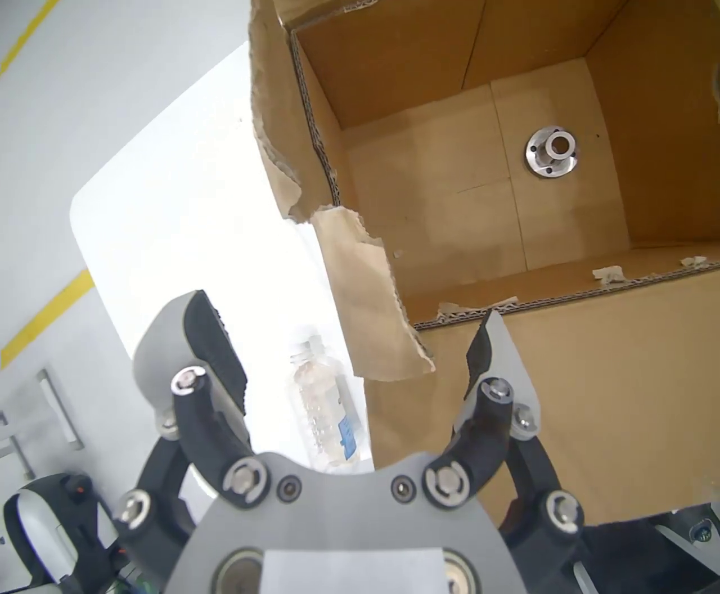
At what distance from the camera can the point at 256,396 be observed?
1.327ft

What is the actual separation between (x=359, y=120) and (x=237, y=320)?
0.313 meters

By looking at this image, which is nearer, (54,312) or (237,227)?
(237,227)

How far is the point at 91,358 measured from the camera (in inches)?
49.55

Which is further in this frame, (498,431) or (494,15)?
(494,15)

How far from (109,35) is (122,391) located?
1632 mm

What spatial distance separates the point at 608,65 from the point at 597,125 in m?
0.059

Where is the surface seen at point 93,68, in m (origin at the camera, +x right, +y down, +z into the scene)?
(-1.169, -1.049, 1.076)

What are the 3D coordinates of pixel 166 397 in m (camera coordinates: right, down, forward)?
(-0.058, 0.031, 0.083)

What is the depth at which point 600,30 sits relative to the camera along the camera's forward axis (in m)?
0.218

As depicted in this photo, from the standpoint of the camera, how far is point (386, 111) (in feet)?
1.008

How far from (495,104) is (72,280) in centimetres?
178.6

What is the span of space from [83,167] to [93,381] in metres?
1.022

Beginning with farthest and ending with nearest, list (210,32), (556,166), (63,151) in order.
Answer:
(63,151), (210,32), (556,166)

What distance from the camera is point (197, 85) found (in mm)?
363

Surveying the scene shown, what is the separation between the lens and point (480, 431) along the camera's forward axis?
0.072m

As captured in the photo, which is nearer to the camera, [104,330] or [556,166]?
[556,166]

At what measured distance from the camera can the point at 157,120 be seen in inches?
14.96

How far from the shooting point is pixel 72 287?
4.061ft

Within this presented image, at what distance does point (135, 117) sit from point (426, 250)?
139.0 centimetres

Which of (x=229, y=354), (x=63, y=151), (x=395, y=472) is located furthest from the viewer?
(x=63, y=151)

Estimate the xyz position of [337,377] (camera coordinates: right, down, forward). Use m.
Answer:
(-0.016, 0.106, 0.369)

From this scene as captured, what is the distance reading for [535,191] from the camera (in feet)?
0.973
